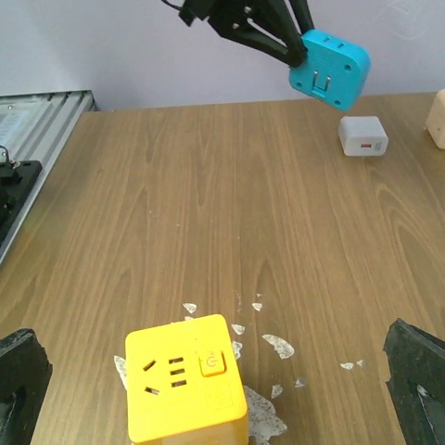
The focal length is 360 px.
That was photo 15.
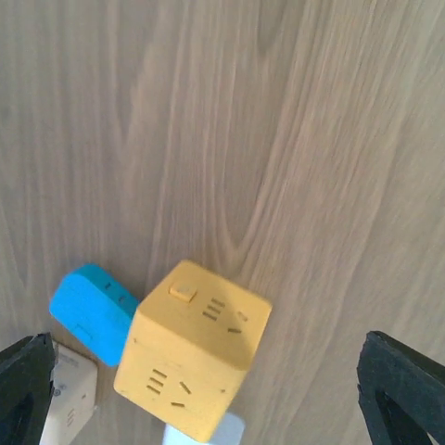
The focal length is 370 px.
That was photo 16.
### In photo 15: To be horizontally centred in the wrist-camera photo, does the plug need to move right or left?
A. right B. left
B.

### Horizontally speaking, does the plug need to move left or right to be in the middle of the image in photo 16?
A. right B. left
A.

